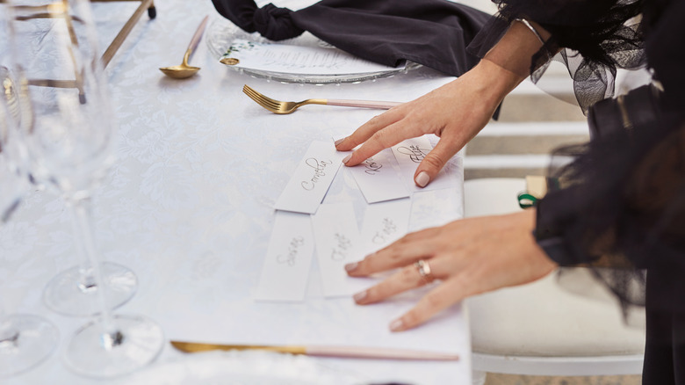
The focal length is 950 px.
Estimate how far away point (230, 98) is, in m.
1.104
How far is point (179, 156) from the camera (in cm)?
99.9
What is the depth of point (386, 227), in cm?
90.3
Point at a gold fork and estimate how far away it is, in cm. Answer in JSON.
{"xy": [295, 105], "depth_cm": 107.6}
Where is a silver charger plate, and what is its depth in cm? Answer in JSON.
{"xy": [306, 39], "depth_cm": 121.7}
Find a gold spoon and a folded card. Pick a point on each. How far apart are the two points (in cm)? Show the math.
Gold spoon: pixel (184, 66), depth ≈ 114.0 cm
Folded card: pixel (337, 248), depth ≈ 87.9 cm
Difference in the image plane ≈ 27.3 cm
Depth difference = 114.0 - 87.9 = 26.1 cm
Total distance = √(difference in the image plane² + depth difference²) = √(27.3² + 26.1²) = 37.8 cm
